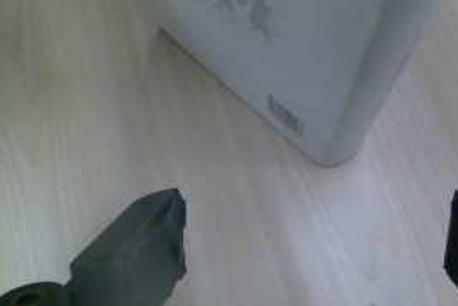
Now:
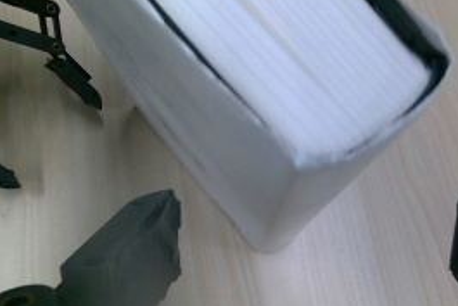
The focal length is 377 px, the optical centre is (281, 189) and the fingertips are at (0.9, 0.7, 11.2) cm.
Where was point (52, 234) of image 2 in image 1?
[86, 171]
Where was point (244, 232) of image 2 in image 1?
[301, 146]
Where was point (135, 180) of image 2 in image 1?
[171, 106]
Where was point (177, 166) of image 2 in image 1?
[215, 87]
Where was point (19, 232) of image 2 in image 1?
[49, 171]
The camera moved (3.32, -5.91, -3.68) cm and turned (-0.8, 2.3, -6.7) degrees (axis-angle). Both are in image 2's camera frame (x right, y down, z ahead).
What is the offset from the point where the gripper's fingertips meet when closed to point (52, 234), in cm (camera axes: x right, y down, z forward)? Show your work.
Same point in image 1: (86, 171)
Lens distortion: small
Without the rotation = (86, 171) rotated by (0.8, -2.3, 6.7) degrees = (70, 141)
Disparity in y = 141 − 234 = -93 px
Pixels from centre = 141 − 189 = -48 px
Depth = (focal length × move down − pixels from centre × move ahead) ÷ disparity = (377 × (-5.91) − (-48) × (-3.68)) ÷ (-93) = (-2228.07 − 176.64) ÷ (-93) = -2404.71 ÷ (-93) = 25.9 cm
Right of the camera = (x − centre x) × depth ÷ focal length = (52 − 281) × 25.9 ÷ 377 = -15.7 cm
Down from the camera = (y − centre y) × depth ÷ focal length = (234 − 189) × 25.9 ÷ 377 = 3.1 cm
From the fingertips = (right, down, depth) − fingertips = (-15.7, 3.1, 25.9) − (0.9, 0.7, 11.2) = (-16.6, 2.4, 14.7) cm
Would closing now pinch that exact spot? no
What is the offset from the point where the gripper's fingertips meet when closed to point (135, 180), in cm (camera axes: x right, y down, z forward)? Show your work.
Same point in image 1: (171, 106)
Lens distortion: small
Without the rotation = (171, 106) rotated by (0.8, -2.3, 6.7) degrees = (165, 86)
Disparity in y = 86 − 180 = -94 px
Pixels from centre = 86 − 189 = -103 px
Depth = (focal length × move down − pixels from centre × move ahead) ÷ disparity = (377 × (-5.91) − (-103) × (-3.68)) ÷ (-94) = (-2228.07 − 379.04) ÷ (-94) = -2607.11 ÷ (-94) = 27.7 cm
Right of the camera = (x − centre x) × depth ÷ focal length = (135 − 281) × 27.7 ÷ 377 = -10.7 cm
Down from the camera = (y − centre y) × depth ÷ focal length = (180 − 189) × 27.7 ÷ 377 = -0.7 cm
From the fingertips = (right, down, depth) − fingertips = (-10.7, -0.7, 27.7) − (0.9, 0.7, 11.2) = (-11.6, -1.4, 16.5) cm
Would closing now pinch that exact spot? no
